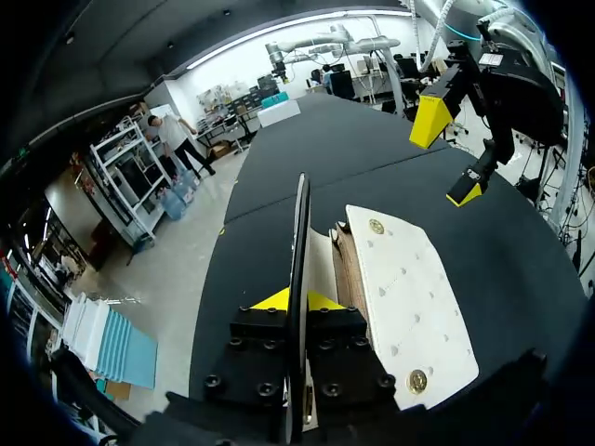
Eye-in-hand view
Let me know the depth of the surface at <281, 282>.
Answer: about 30.4 centimeters
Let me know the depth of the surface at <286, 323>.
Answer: about 7.8 centimeters
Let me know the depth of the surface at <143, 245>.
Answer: about 258.7 centimeters
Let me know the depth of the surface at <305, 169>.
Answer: about 56.1 centimeters
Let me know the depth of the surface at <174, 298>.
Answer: about 148.5 centimeters
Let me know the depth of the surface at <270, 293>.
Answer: about 29.5 centimeters
